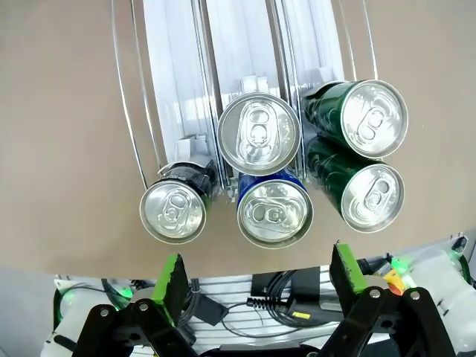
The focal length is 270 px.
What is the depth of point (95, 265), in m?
0.37
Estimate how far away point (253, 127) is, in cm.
16.0
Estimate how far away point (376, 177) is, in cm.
16.7
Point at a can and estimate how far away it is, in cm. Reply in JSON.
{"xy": [258, 126], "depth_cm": 15.9}
